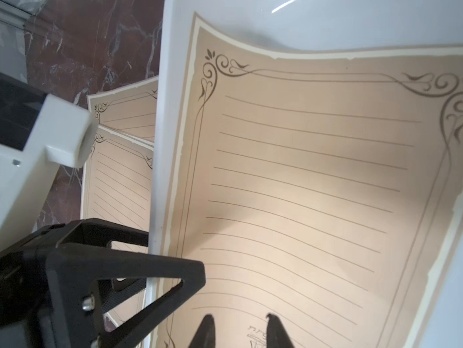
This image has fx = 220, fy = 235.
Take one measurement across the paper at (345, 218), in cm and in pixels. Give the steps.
Real span ≈ 16.6 cm
Opposite edges: (170, 196), (458, 233)
Span in the image = √((458 - 170)² + (233 - 196)²) = 290 px
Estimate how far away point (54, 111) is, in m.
0.12
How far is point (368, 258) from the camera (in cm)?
14.0
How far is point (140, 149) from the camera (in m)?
0.27
